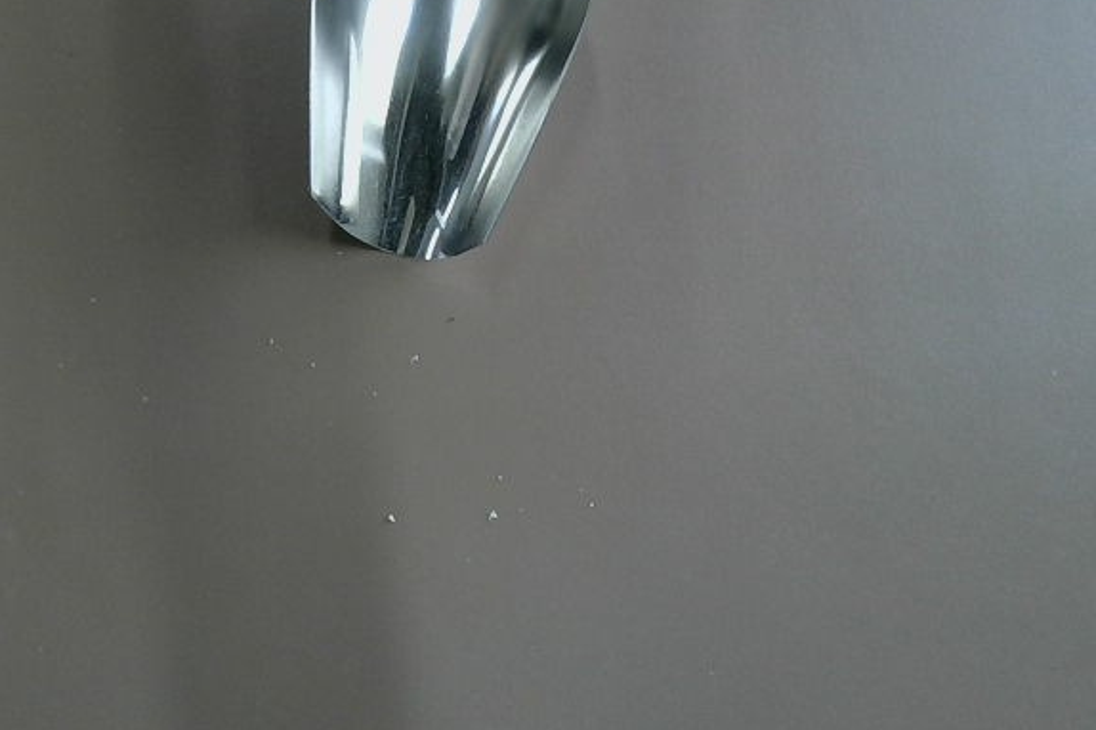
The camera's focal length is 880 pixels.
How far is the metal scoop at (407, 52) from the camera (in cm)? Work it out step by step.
Actual span ≈ 9.2 cm
Opposite edges: (311, 50), (572, 56)
Apparent span = √((572 − 311)² + (56 − 50)²) = 261 px
Depth = focal length × actual span / apparent span = 880 × 9.2 / 261 = 31.0 cm
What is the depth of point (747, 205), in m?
0.338
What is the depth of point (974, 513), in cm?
33.5
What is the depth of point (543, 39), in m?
0.311
